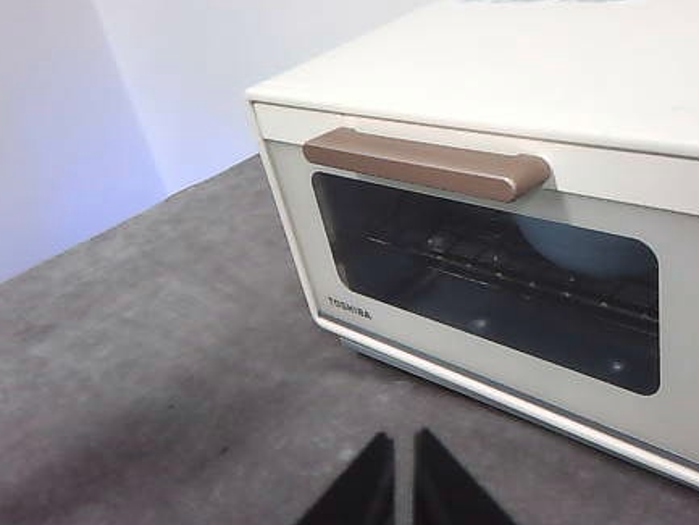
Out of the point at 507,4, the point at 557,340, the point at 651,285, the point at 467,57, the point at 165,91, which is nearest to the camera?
the point at 651,285

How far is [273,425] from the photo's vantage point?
19.17 inches

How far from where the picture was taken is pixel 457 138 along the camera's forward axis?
0.328m

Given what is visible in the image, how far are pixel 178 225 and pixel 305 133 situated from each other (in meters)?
0.436

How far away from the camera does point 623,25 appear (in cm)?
39.3

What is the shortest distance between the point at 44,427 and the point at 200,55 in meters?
0.593

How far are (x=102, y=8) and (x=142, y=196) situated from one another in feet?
0.878

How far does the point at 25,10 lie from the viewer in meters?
1.010

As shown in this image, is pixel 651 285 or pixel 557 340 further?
pixel 557 340

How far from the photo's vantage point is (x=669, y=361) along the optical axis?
0.314 metres

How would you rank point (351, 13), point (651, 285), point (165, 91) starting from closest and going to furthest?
1. point (651, 285)
2. point (351, 13)
3. point (165, 91)

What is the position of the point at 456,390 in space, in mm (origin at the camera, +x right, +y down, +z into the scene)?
(67, 81, 454)

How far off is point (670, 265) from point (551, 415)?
0.442 feet

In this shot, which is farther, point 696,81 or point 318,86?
point 318,86

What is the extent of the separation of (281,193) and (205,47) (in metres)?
0.586

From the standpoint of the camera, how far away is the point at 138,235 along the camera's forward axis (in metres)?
0.809

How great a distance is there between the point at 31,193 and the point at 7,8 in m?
0.245

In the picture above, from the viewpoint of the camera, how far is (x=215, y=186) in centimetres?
89.2

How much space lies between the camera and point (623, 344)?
0.330m

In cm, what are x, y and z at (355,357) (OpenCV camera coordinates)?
(0.5, 6.9, 52.7)

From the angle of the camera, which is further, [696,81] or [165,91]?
[165,91]

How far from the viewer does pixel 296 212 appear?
1.521 ft

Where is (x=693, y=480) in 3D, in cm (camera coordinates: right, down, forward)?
(16.5, 10.5, 33.8)
